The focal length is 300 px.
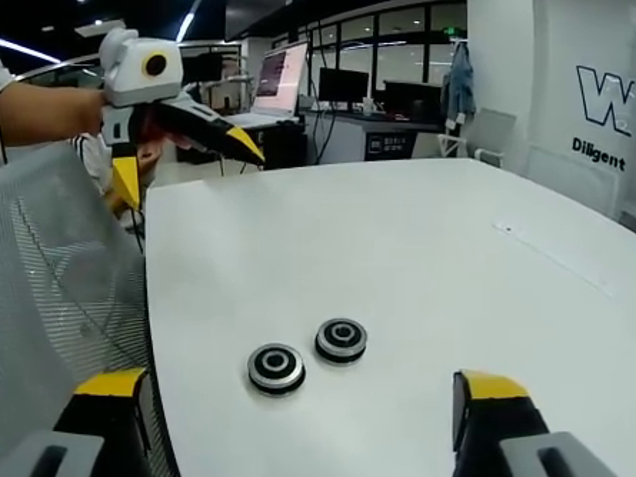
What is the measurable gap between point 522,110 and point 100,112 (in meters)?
2.463

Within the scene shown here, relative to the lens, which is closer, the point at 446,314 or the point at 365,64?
the point at 446,314

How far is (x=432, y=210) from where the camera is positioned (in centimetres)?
56.1

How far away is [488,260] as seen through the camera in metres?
0.403

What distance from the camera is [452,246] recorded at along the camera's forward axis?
0.436 m

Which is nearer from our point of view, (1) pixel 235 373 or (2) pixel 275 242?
(1) pixel 235 373

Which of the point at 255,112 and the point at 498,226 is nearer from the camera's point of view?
the point at 498,226

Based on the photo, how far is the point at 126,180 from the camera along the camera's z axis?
0.210 m

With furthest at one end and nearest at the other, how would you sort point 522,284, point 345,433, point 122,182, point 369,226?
point 369,226, point 522,284, point 122,182, point 345,433

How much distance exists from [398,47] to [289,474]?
4178 millimetres

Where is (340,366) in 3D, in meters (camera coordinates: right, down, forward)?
(0.020, 0.106, 0.237)

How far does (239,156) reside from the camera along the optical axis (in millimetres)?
258

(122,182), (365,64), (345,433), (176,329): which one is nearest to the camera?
(345,433)

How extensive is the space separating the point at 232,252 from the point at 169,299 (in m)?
0.117

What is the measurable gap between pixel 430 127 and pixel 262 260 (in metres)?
2.309

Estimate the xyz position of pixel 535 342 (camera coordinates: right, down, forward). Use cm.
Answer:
(23.7, 11.1, 25.1)

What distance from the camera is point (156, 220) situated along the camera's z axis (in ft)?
1.508

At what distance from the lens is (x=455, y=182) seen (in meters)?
0.768

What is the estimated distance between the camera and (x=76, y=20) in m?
2.242

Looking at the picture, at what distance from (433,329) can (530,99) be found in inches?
90.56

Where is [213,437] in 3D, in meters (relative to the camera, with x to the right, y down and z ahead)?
(-0.068, 0.138, 0.166)

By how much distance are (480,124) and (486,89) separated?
1.002 ft

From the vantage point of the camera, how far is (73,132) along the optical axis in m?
0.253
